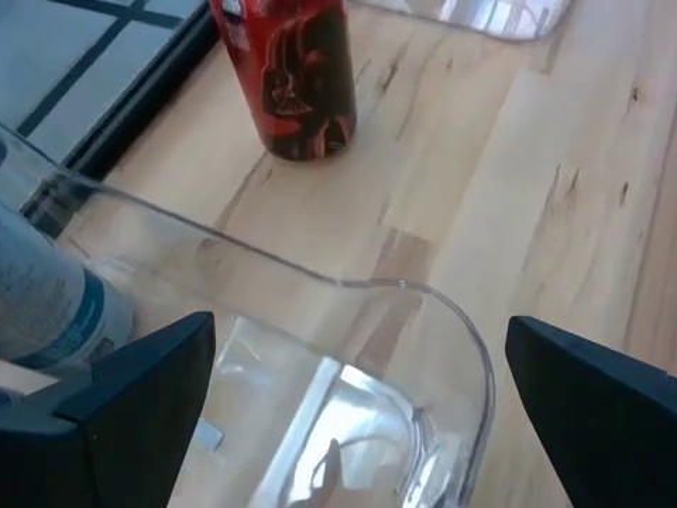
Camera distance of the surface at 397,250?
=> 26.1 cm
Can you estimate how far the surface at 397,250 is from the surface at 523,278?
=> 6.9 cm
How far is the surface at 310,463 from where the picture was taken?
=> 21.3 cm
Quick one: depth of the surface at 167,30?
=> 171.9 cm
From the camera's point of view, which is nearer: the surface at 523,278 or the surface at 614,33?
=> the surface at 523,278
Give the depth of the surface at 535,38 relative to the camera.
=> 32.7 cm
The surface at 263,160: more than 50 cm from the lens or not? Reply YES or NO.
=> NO
